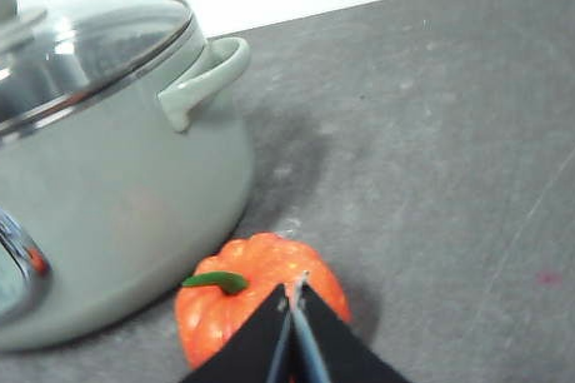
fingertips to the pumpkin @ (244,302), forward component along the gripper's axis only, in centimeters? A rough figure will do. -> 10
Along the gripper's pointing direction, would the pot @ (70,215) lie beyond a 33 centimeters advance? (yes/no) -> No.
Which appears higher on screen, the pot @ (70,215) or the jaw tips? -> The pot @ (70,215).
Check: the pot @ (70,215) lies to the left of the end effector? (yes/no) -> Yes.
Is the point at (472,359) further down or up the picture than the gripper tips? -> Down.
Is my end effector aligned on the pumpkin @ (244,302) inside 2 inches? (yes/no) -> No.
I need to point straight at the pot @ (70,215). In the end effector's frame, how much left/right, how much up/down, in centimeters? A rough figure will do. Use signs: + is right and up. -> -11, -4
